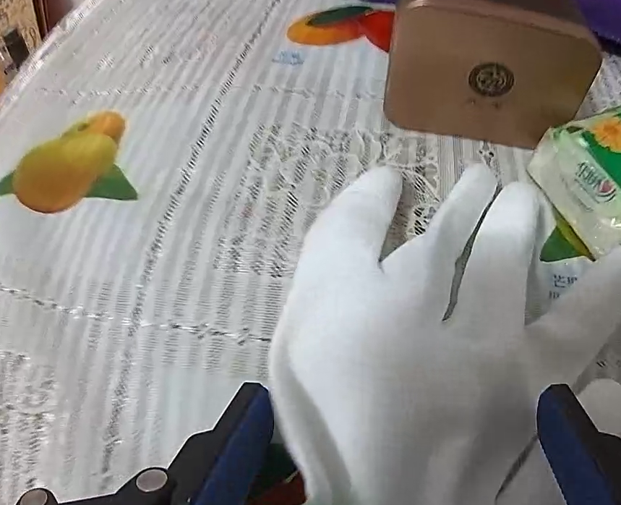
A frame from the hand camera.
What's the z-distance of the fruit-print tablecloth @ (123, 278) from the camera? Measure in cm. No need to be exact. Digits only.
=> 15
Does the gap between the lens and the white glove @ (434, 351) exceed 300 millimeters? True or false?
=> false
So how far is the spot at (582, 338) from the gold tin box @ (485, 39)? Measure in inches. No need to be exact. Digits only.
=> 4
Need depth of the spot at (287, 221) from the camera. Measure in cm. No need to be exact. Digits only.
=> 16
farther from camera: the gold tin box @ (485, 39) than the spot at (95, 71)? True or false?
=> false
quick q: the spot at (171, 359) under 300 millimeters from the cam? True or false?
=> true
